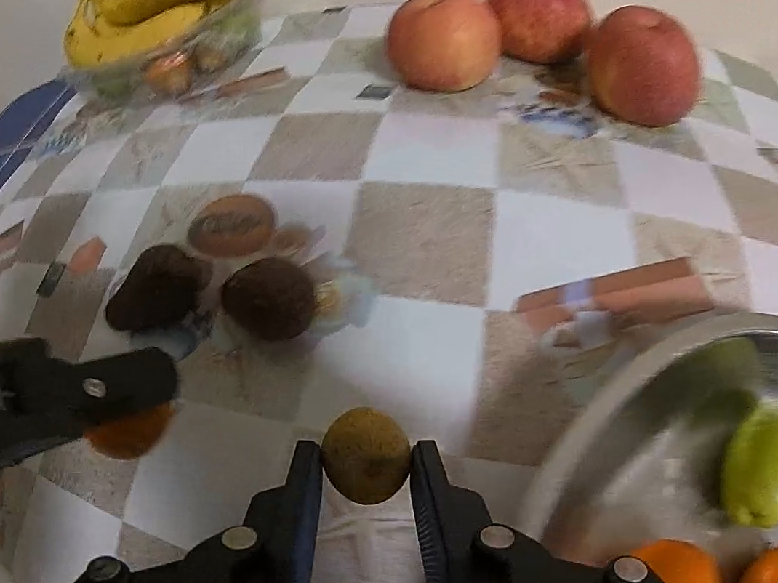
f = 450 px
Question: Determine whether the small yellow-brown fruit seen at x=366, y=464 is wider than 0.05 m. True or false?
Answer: False.

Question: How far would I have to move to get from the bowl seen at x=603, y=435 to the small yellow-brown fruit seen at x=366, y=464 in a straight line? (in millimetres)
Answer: approx 74 mm

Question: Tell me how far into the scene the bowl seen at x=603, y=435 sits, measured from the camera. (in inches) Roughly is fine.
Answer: It's roughly 5 in from the lens.

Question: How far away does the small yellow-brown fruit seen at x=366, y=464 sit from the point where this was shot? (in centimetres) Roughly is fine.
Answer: Its depth is about 11 cm.

